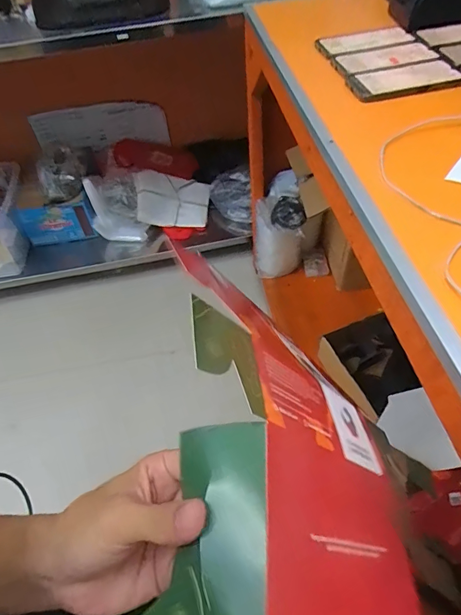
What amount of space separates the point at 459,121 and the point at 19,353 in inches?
60.41

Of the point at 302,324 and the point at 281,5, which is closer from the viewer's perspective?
the point at 281,5

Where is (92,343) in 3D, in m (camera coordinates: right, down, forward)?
(-0.532, 0.137, 1.548)

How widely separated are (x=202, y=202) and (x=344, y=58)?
96.7cm

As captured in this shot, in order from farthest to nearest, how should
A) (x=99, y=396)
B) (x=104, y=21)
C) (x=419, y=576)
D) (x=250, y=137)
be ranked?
(x=99, y=396)
(x=250, y=137)
(x=104, y=21)
(x=419, y=576)

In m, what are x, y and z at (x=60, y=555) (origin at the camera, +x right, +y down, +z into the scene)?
(-0.097, 0.141, 0.229)

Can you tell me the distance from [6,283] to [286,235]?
1054mm

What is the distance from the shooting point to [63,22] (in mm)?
1011

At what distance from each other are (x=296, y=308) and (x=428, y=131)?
0.848 meters

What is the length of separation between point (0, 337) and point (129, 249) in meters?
0.589

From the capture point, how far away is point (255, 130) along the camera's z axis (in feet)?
3.845

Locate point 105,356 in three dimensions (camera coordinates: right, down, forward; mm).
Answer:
(-478, 187, 1534)

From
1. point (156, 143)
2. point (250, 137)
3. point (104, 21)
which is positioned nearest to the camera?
point (104, 21)

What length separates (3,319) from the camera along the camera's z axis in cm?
153.3

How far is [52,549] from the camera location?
232mm

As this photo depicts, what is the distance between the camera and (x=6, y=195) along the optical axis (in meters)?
1.488

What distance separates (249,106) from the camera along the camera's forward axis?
1.073m

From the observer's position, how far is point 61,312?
5.115 ft

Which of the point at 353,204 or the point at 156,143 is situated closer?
the point at 353,204

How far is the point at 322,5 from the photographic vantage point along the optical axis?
3.452 feet

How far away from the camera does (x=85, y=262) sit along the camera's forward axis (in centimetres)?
162.0

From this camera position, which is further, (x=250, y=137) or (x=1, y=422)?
(x=1, y=422)

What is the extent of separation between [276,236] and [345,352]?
1.260 ft
